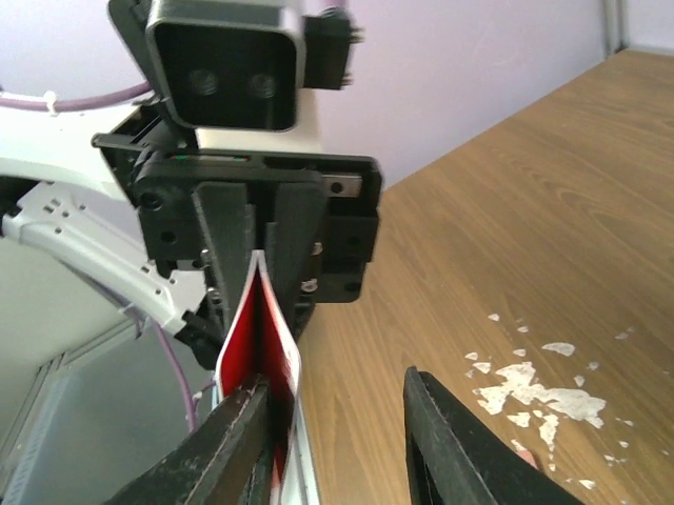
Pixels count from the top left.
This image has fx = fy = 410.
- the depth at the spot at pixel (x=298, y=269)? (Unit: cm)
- About 14 centimeters.
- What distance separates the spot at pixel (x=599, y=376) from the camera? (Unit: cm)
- I'd say 35 centimeters.
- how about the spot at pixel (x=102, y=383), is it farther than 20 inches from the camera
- Yes.
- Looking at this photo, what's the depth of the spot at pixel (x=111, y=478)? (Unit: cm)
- It's roughly 55 centimeters from the lens.
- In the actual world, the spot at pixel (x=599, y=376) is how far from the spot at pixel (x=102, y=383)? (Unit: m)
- I'd say 0.76 meters.
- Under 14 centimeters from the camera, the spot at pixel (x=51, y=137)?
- No.
